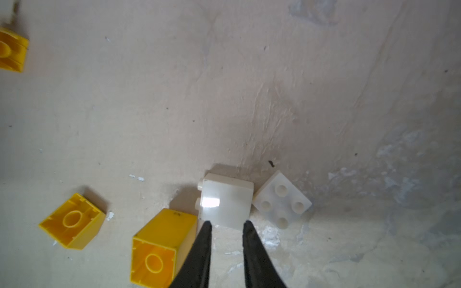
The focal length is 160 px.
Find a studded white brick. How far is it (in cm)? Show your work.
Pixel: (281, 203)
Opposite edges: (265, 217), (295, 186)
Size in the image = √((295 - 265)² + (217 - 186)²) = 43 px
True size ≈ 3.1 cm
Depth = focal length · true size / size in the image = 160 · 3.1 / 43 = 11.5 cm
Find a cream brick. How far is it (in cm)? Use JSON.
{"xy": [227, 201], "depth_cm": 12.0}
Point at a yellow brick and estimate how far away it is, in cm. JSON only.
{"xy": [160, 244], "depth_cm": 10.4}
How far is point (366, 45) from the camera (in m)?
0.110
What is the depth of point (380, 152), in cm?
11.4
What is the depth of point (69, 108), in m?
0.154
